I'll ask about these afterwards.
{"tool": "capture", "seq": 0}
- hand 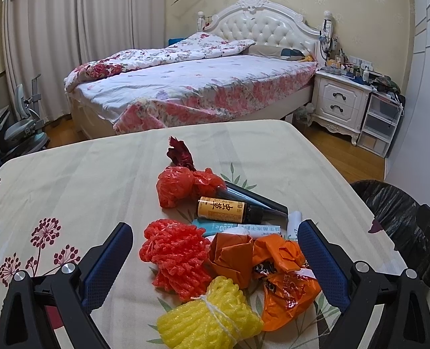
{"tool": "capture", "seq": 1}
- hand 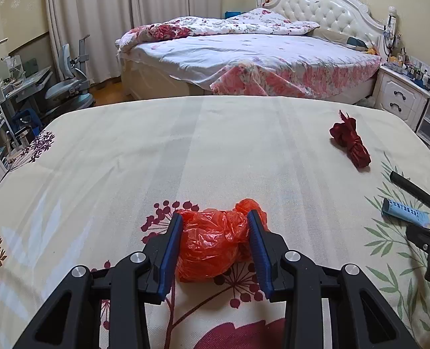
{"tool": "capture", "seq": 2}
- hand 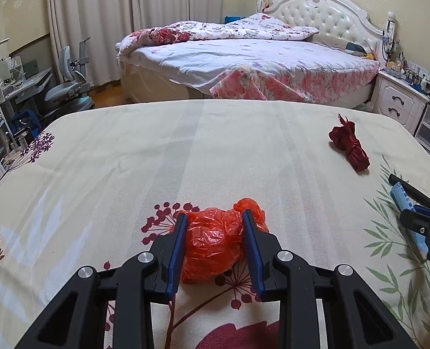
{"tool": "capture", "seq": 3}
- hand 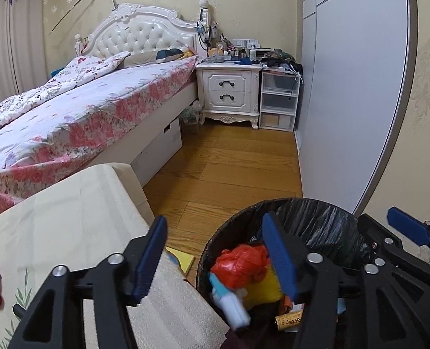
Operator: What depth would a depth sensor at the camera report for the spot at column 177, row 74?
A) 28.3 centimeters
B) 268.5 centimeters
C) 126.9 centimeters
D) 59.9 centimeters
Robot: C
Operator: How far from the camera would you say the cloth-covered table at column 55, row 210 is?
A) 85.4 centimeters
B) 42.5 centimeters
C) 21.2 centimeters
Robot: C
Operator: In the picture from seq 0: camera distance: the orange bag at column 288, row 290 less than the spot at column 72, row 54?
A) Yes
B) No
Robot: A
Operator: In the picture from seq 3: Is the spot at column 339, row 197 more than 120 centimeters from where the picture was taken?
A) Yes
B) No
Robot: B
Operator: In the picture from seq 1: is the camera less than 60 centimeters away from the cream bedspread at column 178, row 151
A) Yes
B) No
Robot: A
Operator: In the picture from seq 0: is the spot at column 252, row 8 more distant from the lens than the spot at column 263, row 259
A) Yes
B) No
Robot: A
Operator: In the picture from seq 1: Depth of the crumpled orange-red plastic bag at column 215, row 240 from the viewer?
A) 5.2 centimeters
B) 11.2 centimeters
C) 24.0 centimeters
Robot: B
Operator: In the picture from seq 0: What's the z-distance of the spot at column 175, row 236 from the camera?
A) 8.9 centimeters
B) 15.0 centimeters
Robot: B
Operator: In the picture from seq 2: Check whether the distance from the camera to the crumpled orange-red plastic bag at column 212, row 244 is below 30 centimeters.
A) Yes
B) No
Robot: A
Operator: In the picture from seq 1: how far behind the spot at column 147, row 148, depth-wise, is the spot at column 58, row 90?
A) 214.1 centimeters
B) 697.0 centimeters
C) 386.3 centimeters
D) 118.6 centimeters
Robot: D
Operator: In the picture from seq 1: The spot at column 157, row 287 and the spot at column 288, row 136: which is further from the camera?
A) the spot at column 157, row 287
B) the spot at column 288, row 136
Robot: B
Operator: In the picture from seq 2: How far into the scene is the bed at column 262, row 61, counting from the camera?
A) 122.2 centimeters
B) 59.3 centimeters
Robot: B
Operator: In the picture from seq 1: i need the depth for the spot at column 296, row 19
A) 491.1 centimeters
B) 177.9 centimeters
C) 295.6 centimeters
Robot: B
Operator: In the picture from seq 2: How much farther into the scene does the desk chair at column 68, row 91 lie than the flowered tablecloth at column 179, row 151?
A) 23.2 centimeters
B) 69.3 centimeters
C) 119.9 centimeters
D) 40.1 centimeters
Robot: C
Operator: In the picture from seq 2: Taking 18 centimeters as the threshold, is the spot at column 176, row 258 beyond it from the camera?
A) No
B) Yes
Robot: A
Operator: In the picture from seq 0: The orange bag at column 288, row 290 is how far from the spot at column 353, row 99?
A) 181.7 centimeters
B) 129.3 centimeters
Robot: A
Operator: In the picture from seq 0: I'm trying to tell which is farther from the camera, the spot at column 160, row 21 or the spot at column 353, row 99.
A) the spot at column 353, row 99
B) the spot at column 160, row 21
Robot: B
